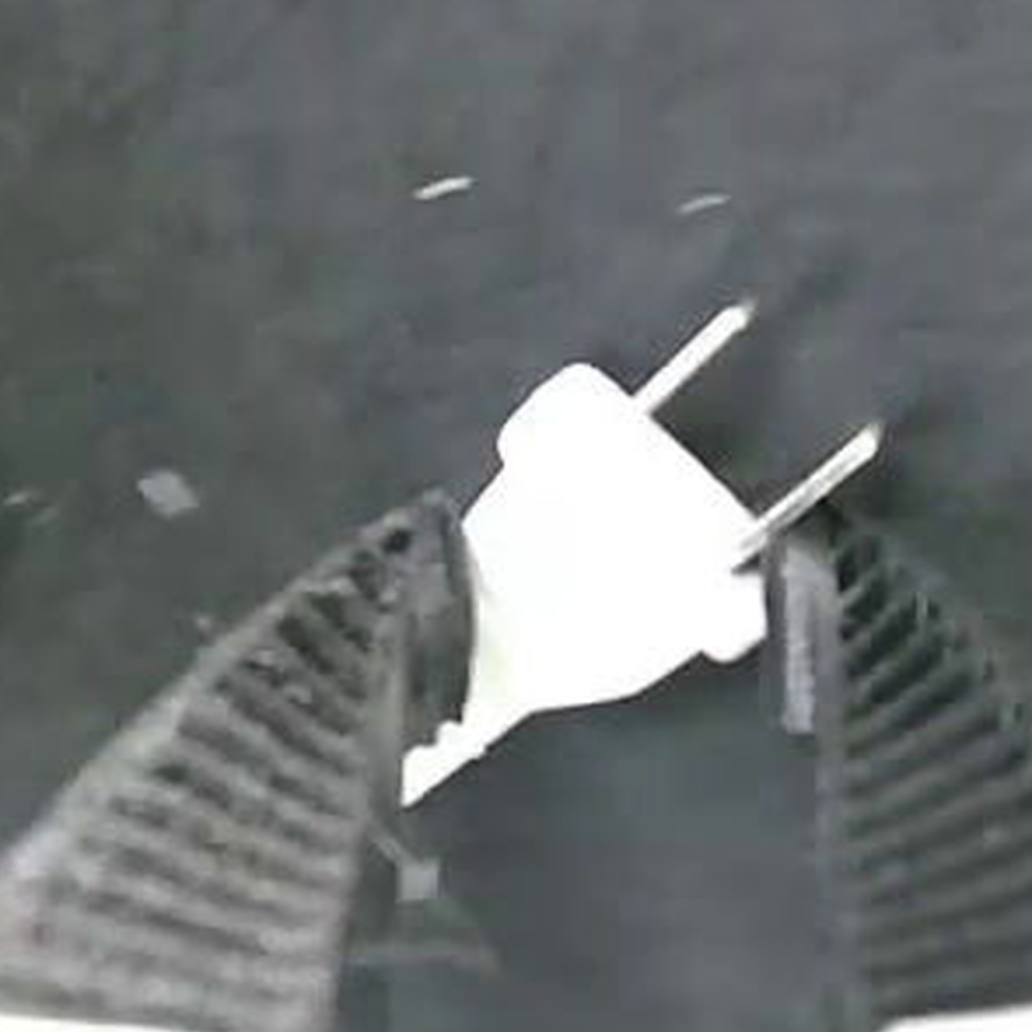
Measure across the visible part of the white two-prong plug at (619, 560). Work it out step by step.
Physical size ≈ 2.4 cm
Edge pixels: (542, 386), (669, 674)
Size in pixels = √((669 − 542)² + (674 − 386)²) = 315 px
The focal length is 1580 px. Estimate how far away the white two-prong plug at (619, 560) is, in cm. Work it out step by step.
Depth = focal length × physical size / size in pixels = 1580 × 2.4 / 315 = 12.0 cm
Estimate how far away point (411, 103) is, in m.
0.123
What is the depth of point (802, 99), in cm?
11.9
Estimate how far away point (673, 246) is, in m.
0.123
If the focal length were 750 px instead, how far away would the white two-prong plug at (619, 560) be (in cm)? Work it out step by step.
Depth = focal length × physical size / size in pixels = 750 × 2.4 / 315 = 5.7 cm
